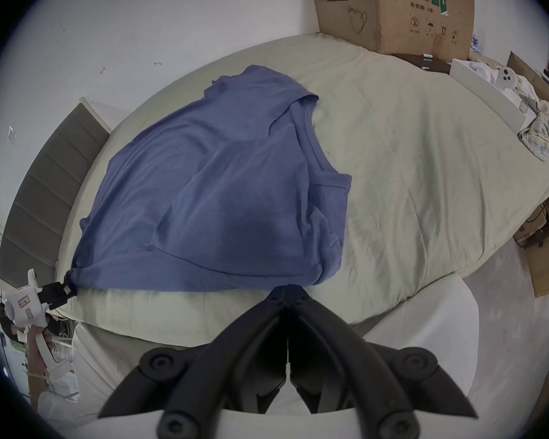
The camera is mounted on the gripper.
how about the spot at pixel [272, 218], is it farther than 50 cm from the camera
no
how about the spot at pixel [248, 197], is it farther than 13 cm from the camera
yes
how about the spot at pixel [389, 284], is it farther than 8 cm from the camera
yes
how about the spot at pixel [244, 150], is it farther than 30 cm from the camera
no
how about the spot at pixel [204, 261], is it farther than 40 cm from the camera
no
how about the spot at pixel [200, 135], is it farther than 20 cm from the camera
yes
